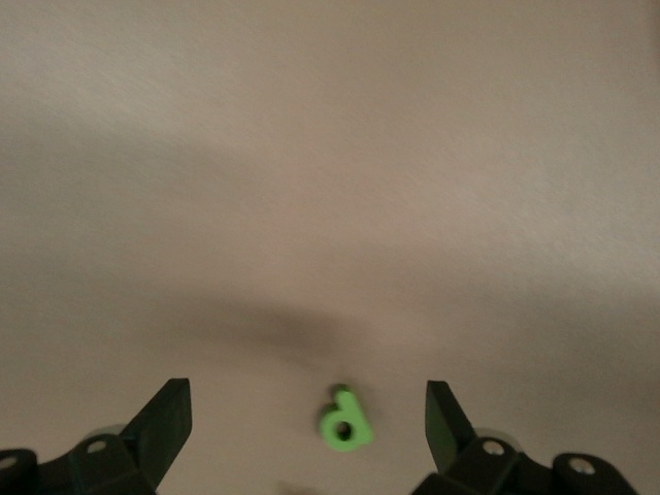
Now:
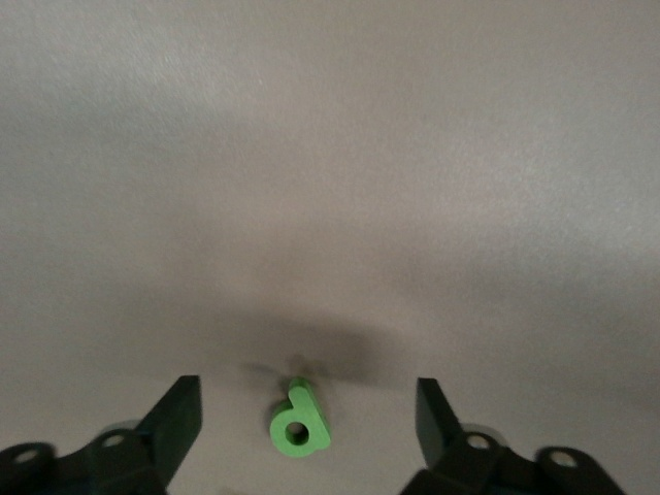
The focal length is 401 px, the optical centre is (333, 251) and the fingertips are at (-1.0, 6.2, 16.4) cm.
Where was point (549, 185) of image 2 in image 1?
[539, 222]
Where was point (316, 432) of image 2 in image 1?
[360, 429]
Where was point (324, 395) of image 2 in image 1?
[365, 398]
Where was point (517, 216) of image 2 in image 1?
[514, 247]
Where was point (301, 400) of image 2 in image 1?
[346, 403]
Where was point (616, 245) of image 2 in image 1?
[596, 270]
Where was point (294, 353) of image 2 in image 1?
[337, 360]
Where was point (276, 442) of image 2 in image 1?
[325, 439]
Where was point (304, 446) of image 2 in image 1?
[350, 441]
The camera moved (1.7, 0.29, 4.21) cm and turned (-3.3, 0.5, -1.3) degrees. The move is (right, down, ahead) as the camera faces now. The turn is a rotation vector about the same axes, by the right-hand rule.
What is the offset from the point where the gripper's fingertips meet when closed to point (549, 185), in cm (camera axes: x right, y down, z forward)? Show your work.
In image 1: (539, 222)
Lens distortion: small
Corrected for the turn = (539, 222) rotated by (3.3, -0.5, 1.3) degrees = (537, 204)
Shift in y = 204 - 185 = 19 px
Pixels from centre = 204 - 251 = -47 px
Depth = (focal length * move down - pixels from centre * move ahead) / shift = (401 * 0.29 - (-47) * 4.21) / 19 = (116.29 - (-197.87)) / 19 = 314.16 / 19 = 16.5 cm
Right of the camera = (x - centre x) * depth / focal length = (549 - 333) * 16.5 / 401 = 8.9 cm
Down from the camera = (y - centre y) * depth / focal length = (185 - 251) * 16.5 / 401 = -2.7 cm
Offset = (right, down, depth) - fingertips = (8.9, -2.7, 16.5) - (-1.0, 6.2, 16.4) = (9.9, -8.9, 0.1) cm
Between the fingers? no
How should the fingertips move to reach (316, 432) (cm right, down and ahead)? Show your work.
In image 1: (360, 429)
Lens distortion: small
Corrected for the turn = (360, 429) rotated by (3.3, -0.5, 1.3) degrees = (352, 402)
Shift in x = 352 - 316 = 36 px
Pixels from centre = 352 - 333 = 19 px
Depth = (focal length * move right - pixels from centre * move ahead) / shift = (401 * 1.7 - 19 * 4.21) / 36 = (681.7 - 79.99) / 36 = 601.71 / 36 = 16.7 cm
Right of the camera = (x - centre x) * depth / focal length = (316 - 333) * 16.7 / 401 = -0.7 cm
Down from the camera = (y - centre y) * depth / focal length = (432 - 251) * 16.7 / 401 = 7.5 cm
Offset = (right, down, depth) - fingertips = (-0.7, 7.5, 16.7) - (-1.0, 6.2, 16.4) = (0.3, 1.3, 0.3) cm
Between the fingers? maybe
